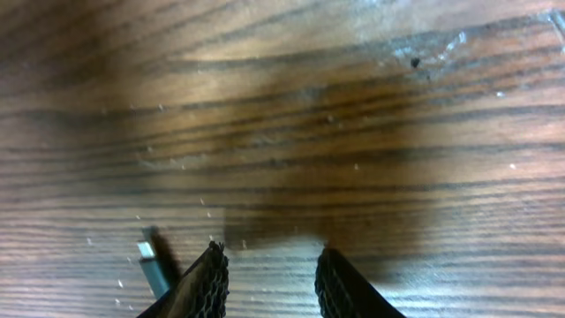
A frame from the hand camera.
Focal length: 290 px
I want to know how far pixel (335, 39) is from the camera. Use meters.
roughly 0.08m
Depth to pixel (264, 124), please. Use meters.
roughly 0.09m
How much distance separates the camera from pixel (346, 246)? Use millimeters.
roughly 95mm
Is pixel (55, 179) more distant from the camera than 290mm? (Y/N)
N
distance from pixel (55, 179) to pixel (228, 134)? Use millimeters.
roughly 82mm
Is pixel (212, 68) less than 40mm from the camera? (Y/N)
N
